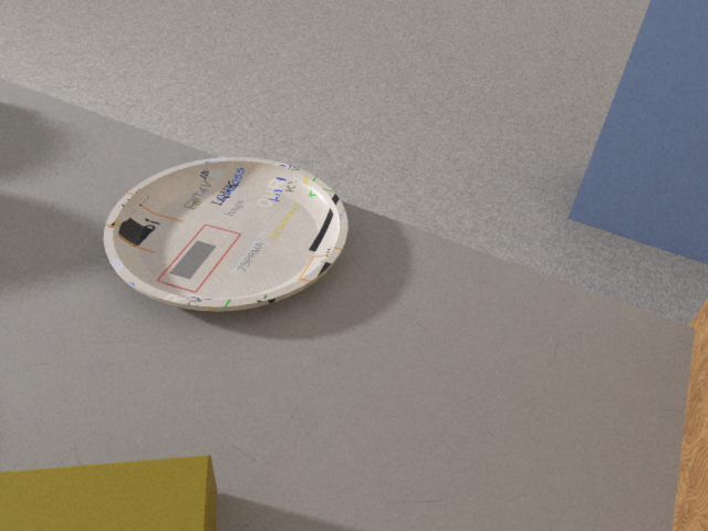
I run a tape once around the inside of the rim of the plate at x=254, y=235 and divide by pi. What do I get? 13.0cm
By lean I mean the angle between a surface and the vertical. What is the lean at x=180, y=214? 90°
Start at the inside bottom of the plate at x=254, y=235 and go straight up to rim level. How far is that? 1.1cm
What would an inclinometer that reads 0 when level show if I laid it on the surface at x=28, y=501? 0°
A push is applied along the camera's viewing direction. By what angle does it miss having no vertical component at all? 42°
